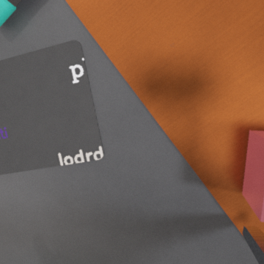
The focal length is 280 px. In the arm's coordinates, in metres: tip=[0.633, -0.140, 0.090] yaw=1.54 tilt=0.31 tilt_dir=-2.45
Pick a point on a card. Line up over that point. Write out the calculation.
Card: at (17, 114)
Spot straight below the gripper: (117, 209)
Gap right in the image ≈ -0.049 m
Gap up in the image ≈ 0.044 m
Image right, in the arm's axes = (cos(yaw), sin(yaw)) = (cos(1.54), sin(1.54)) = (0.031, 1.000)
Image up, in the arm's axes = (-sin(yaw), cos(yaw)) = (-1.000, 0.031)
Move = gap right * image right + gap up * image up = -0.049 * (0.031, 1.000) + 0.044 * (-1.000, 0.031) = (-0.046, -0.048) m
Goal = tip + move = (0.633, -0.140) + (-0.046, -0.048) = (0.587, -0.188) m
Length of the move = sqrt((-0.046)^2 + (-0.048)^2) = 0.066 m
Lined up before moving (within 0.02 m)? 0.066 >= 0.02, so no
